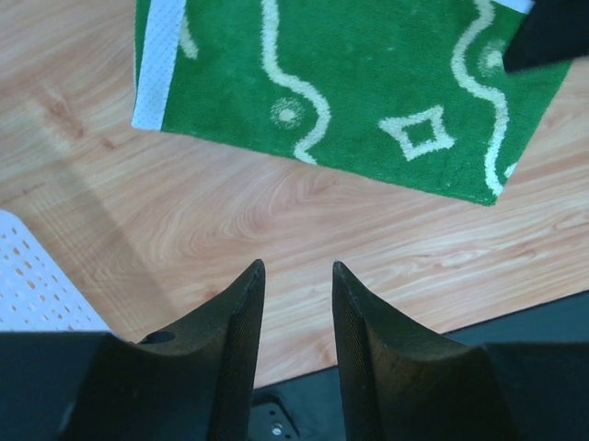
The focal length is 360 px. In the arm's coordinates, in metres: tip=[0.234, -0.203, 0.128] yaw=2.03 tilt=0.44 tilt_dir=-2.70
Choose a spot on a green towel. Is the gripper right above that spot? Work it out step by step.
Green towel: pixel (391, 91)
Where the gripper would land: (297, 183)
Offset right in the picture ≈ 0.057 m
Offset up in the picture ≈ 0.063 m
Picture right, in the arm's axes = (cos(yaw), sin(yaw)) = (cos(2.03), sin(2.03)) = (-0.443, 0.896)
Picture up, in the arm's axes = (-sin(yaw), cos(yaw)) = (-0.896, -0.443)
Move = offset right × picture right + offset up × picture up = 0.057 × (-0.443, 0.896) + 0.063 × (-0.896, -0.443) = (-0.082, 0.023) m
New position = tip + move = (0.234, -0.203) + (-0.082, 0.023) = (0.152, -0.180) m
Distance to move = √((-0.082)² + 0.023²) = 0.085 m
Lined up (within 0.02 m)? 0.085 ≥ 0.02, so no
